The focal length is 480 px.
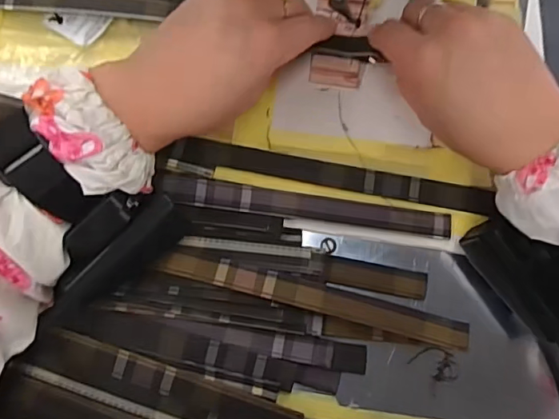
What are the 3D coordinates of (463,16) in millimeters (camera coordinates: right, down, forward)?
(96, -101, 252)

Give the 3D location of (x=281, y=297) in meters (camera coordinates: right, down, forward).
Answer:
(0.001, 0.048, 0.264)

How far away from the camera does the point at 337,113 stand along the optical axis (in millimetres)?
309

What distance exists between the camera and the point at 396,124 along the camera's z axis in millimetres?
310

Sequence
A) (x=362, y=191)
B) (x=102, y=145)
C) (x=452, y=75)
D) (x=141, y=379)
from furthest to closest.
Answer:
1. (x=362, y=191)
2. (x=141, y=379)
3. (x=452, y=75)
4. (x=102, y=145)

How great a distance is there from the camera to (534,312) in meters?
0.264

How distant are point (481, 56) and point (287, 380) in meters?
0.197

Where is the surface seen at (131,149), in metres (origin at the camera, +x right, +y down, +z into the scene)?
(-0.071, -0.029, 0.230)

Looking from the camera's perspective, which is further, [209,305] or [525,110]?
[209,305]

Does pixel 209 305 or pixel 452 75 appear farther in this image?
pixel 209 305

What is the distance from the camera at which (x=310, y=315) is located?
27.1 centimetres

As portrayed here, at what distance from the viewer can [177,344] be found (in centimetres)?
27.1

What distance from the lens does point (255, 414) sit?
0.873 feet

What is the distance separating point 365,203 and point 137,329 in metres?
0.158

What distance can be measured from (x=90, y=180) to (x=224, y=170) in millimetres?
87

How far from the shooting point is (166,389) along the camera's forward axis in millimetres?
265

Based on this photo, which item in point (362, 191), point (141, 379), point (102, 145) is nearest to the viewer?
point (102, 145)

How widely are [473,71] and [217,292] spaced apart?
175 millimetres

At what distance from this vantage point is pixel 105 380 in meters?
0.266

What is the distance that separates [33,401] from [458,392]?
29.3cm

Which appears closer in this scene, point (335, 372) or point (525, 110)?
point (525, 110)

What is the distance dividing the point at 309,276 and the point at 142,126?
0.399 feet

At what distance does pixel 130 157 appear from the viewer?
0.757 feet
